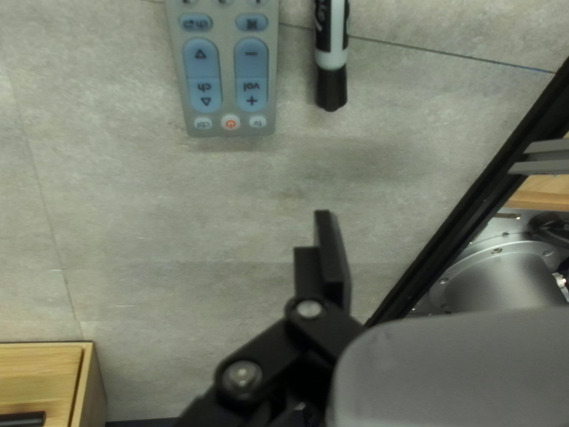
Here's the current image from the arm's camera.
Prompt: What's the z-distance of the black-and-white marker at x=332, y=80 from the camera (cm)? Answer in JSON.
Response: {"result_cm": 22.2}

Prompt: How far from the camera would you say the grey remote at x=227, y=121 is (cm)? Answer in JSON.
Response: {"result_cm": 22.9}

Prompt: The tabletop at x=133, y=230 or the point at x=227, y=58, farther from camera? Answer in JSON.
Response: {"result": "tabletop at x=133, y=230"}

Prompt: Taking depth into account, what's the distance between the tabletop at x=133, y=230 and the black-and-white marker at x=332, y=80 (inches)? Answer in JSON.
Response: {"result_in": 7.3}

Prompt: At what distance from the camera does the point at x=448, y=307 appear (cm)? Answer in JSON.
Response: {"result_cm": 42.3}

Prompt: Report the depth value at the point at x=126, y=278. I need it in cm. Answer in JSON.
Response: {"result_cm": 36.6}

